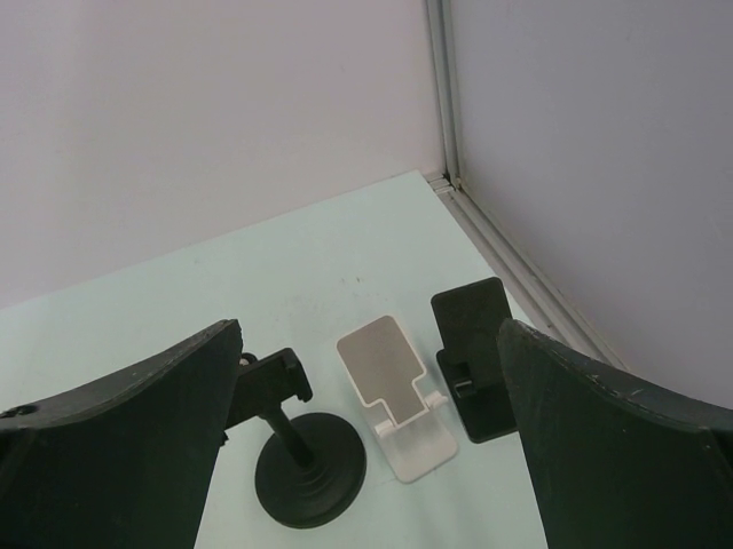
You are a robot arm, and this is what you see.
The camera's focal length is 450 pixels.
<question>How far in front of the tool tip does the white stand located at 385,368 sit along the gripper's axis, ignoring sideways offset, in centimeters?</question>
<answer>Around 10.9 centimeters forward.</answer>
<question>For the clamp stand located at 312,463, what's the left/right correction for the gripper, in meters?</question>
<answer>0.056 meters to the left or so.</answer>
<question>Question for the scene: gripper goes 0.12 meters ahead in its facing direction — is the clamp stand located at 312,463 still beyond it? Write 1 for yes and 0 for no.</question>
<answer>0</answer>
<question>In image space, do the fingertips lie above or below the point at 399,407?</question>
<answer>In the shot, the fingertips are above the point at 399,407.</answer>
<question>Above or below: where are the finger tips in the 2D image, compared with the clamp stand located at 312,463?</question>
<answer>The finger tips appear above the clamp stand located at 312,463 in the 2D image.</answer>
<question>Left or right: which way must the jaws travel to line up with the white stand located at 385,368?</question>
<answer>right</answer>
